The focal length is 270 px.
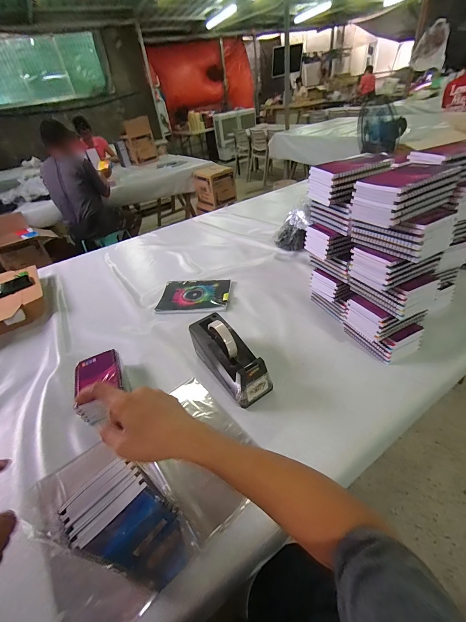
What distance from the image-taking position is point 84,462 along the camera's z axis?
1.557ft

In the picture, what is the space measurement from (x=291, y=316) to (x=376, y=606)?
57.3 centimetres

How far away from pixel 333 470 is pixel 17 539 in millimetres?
478

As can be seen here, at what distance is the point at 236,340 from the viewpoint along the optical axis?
550 mm

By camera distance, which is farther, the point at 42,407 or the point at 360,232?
the point at 42,407

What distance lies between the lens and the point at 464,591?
838 mm

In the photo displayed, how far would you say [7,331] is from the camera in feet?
2.601

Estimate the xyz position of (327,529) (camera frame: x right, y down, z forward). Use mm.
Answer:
(85, 197, 246)

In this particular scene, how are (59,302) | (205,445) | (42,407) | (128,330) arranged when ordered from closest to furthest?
(205,445), (42,407), (128,330), (59,302)

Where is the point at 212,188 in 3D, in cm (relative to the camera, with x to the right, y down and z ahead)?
(-16.8, -101.6, 225.6)

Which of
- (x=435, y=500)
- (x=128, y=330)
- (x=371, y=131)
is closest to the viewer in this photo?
(x=128, y=330)

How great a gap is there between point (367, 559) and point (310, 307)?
1.875ft

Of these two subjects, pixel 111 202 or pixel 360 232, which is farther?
pixel 111 202

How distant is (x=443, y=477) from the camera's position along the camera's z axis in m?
1.064

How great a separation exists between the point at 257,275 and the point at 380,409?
0.532m

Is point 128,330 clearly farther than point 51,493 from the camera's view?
Yes

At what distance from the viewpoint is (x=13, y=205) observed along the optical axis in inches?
80.04

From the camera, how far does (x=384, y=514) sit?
100.7 cm

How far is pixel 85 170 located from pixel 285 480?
2.177m

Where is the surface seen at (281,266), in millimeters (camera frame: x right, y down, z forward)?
(161, -148, 909)

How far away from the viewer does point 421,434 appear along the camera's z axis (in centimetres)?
117.7

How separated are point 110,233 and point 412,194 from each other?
6.689 ft

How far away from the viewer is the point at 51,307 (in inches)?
34.11
